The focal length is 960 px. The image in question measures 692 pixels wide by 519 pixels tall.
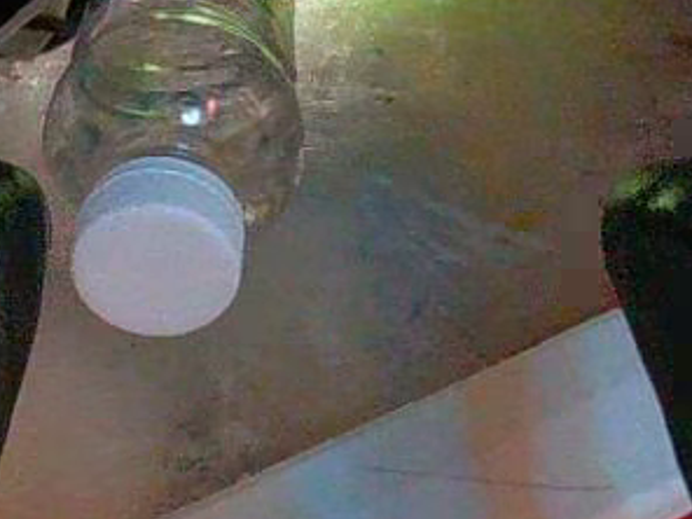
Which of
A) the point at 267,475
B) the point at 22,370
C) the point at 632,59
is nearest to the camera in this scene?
the point at 22,370

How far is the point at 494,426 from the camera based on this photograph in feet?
0.54

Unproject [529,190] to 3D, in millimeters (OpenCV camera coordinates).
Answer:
(43, -17, 227)

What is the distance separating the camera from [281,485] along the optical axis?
6.27 inches

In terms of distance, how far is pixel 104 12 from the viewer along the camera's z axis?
189 mm

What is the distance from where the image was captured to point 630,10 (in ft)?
0.95

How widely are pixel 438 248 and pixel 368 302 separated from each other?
0.02 m

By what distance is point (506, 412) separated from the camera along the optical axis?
0.17 meters

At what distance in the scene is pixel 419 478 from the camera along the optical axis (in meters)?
0.16

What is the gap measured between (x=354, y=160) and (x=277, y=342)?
2.66 inches

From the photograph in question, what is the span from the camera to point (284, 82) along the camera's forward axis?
18.8 centimetres

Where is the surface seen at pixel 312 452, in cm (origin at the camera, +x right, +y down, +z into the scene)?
(-0.6, 3.2, 16.3)

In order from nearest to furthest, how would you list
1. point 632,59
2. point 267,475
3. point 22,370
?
point 22,370 → point 267,475 → point 632,59

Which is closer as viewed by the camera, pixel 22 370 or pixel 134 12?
pixel 22 370

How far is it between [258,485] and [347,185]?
9.6cm

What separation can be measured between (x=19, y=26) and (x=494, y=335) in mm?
160

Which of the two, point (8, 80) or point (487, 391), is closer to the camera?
point (487, 391)

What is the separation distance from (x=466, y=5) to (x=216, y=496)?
7.91 inches

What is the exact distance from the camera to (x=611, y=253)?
11.2cm

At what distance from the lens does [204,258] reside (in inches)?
5.91

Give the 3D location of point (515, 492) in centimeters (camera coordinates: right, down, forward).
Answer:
(2.6, 3.6, 15.6)

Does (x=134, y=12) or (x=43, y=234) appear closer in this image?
(x=43, y=234)

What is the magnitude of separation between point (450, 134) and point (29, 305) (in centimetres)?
17.0
